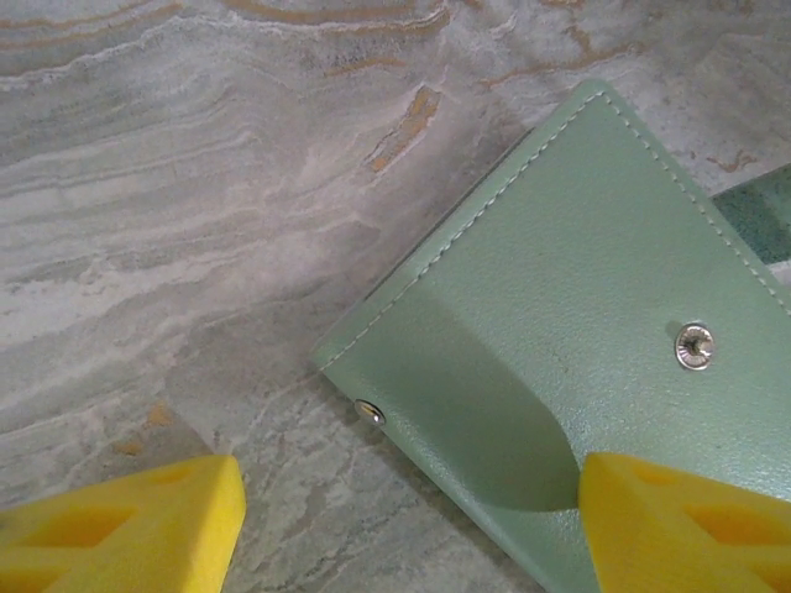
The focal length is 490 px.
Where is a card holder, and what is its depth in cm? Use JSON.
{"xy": [580, 310], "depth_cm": 9.5}
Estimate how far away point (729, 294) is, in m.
0.100
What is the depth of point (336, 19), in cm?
10.6
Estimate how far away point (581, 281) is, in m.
0.095
